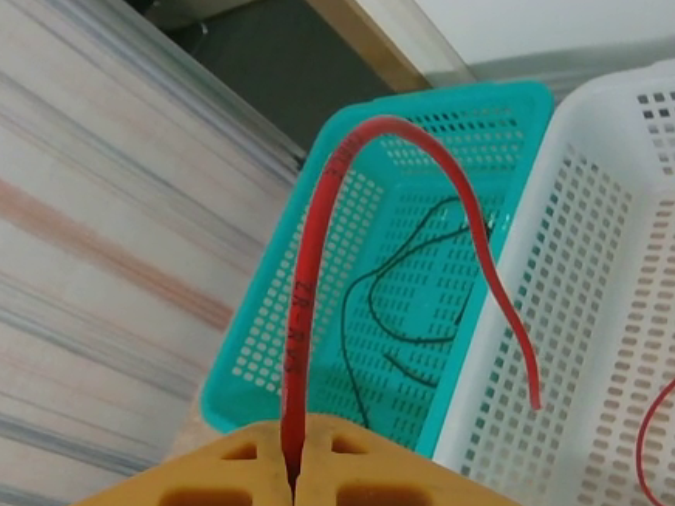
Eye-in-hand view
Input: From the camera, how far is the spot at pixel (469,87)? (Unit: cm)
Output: 53.8 cm.
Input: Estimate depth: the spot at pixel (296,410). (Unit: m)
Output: 0.084 m.
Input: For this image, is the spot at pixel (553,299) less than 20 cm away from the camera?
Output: No.
